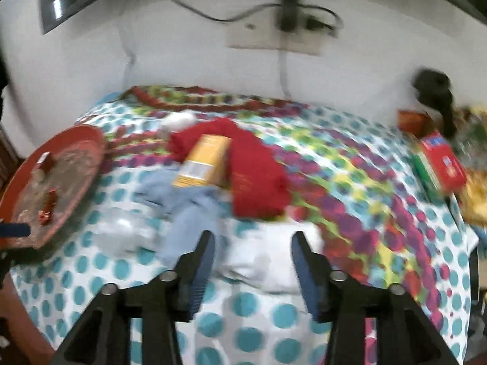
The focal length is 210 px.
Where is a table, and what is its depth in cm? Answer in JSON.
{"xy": [270, 325], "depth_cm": 15.2}
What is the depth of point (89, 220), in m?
0.220
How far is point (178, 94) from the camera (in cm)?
42.0
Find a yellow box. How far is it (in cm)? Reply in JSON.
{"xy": [203, 163], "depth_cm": 21.4}
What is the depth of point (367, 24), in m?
0.235
